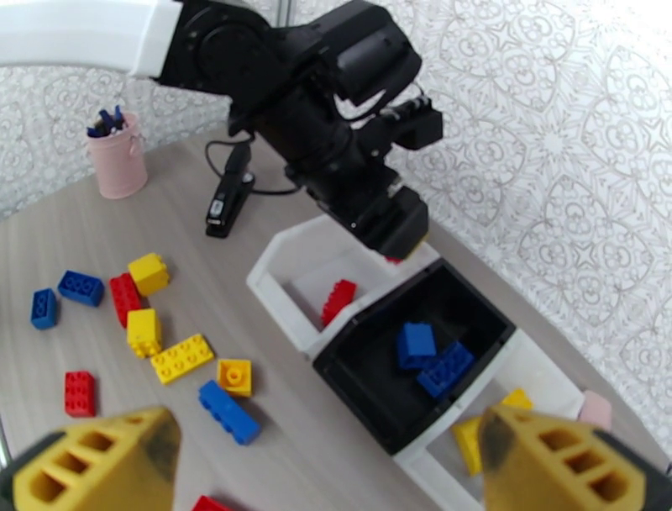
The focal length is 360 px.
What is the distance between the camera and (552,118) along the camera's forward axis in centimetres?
36.0

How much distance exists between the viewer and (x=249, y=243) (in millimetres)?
464

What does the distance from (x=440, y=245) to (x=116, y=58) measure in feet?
1.592

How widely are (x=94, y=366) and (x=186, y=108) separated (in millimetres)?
572

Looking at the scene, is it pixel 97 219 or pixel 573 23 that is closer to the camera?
pixel 573 23

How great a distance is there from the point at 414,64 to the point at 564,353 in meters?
0.443

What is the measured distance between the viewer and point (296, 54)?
18.1 cm

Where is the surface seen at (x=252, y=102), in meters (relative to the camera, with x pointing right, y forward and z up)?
(-0.049, 0.194, 0.095)

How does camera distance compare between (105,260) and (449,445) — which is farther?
(105,260)

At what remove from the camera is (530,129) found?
394mm

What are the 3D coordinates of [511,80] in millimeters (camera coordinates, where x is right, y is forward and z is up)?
(244, 380, 243)

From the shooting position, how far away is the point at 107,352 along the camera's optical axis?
320mm

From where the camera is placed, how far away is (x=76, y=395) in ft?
0.855

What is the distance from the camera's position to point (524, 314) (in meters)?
0.454

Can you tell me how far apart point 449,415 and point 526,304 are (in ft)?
0.947

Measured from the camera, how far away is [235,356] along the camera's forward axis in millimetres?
352

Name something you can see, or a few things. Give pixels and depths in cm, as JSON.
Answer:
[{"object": "black bar", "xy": [226, 197], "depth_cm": 45.8}, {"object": "black tray", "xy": [496, 324], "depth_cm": 34.3}]

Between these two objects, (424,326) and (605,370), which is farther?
(605,370)
